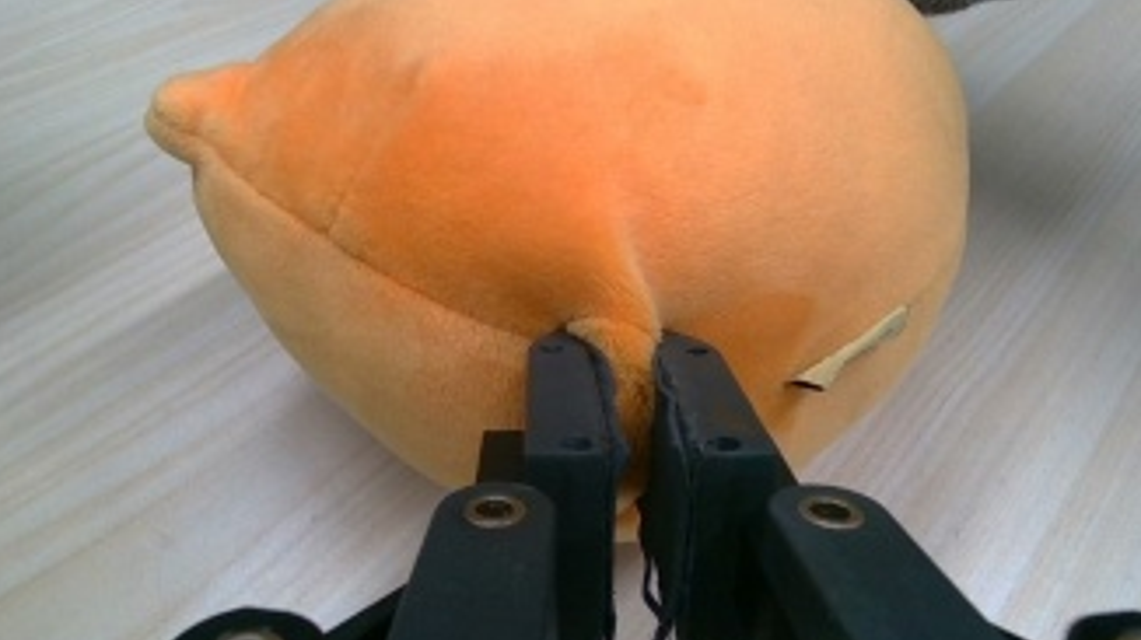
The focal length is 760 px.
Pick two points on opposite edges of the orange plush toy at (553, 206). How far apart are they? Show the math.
Actual span ≈ 12.3 cm
Endpoints: (207, 228), (965, 181)
Apparent span = √((965 - 207)² + (228 - 181)²) = 759 px
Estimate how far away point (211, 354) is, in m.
0.187
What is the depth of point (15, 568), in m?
0.152
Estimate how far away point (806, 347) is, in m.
0.110
